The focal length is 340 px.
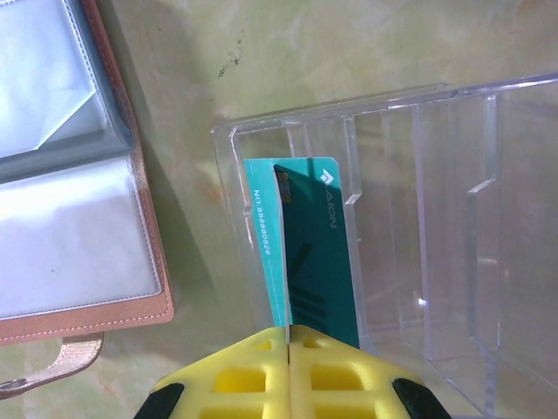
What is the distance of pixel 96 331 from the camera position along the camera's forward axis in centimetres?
15.1

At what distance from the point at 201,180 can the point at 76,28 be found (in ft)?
0.236

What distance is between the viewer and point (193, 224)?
0.155 metres

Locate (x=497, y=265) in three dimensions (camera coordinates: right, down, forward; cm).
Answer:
(9.7, 2.5, 15.1)

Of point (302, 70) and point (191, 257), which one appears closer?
point (302, 70)

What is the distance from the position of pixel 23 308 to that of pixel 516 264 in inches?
8.81

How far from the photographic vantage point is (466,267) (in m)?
0.152

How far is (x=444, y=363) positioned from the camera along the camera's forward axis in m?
0.168

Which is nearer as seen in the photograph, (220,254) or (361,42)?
(361,42)

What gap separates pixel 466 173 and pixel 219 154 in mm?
104

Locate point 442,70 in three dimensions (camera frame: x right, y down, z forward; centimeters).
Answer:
(6.2, -5.4, 13.0)

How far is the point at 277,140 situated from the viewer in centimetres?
14.2

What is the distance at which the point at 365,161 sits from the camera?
142mm

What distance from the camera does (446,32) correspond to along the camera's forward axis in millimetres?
126

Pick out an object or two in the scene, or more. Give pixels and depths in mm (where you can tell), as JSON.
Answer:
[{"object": "teal card", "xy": [301, 253], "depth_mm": 117}, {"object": "clear tray", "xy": [436, 201]}]

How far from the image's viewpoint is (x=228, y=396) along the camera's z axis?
0.059m
